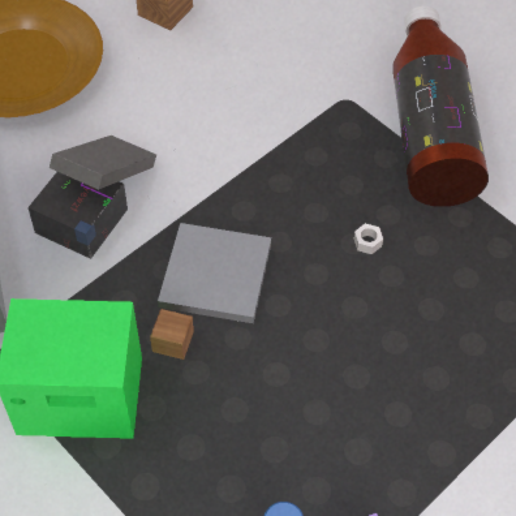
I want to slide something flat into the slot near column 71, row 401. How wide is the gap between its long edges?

Approx. 1.6 centimetres.

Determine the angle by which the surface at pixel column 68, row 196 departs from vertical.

Approx. 90 deg.

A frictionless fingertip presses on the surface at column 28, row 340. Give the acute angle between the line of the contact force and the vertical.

Approx. 0 deg.

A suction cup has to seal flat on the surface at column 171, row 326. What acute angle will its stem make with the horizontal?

Approx. 90 deg.

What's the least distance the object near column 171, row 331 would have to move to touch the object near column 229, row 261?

Approx. 1.4 centimetres.

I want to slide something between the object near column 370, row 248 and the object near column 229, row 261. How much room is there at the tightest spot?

Approx. 6.4 centimetres.

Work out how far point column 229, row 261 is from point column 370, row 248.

Approx. 10.6 centimetres.

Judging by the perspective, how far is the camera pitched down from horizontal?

Approx. 57 deg.

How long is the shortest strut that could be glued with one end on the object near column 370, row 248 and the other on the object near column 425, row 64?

Approx. 3.7 centimetres.

